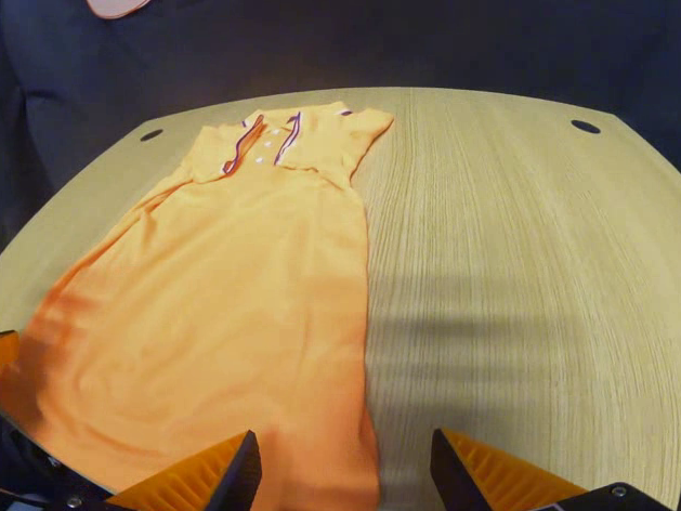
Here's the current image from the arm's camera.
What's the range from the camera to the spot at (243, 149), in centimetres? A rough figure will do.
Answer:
About 43 centimetres from the camera.
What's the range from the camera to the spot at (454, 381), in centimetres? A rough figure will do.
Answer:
About 18 centimetres from the camera.
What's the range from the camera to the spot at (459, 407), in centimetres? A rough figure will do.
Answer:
About 16 centimetres from the camera.
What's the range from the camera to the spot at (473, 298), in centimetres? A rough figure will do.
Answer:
About 22 centimetres from the camera.
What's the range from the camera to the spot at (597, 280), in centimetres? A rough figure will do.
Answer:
About 22 centimetres from the camera.
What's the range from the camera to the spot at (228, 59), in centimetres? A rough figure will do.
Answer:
About 60 centimetres from the camera.
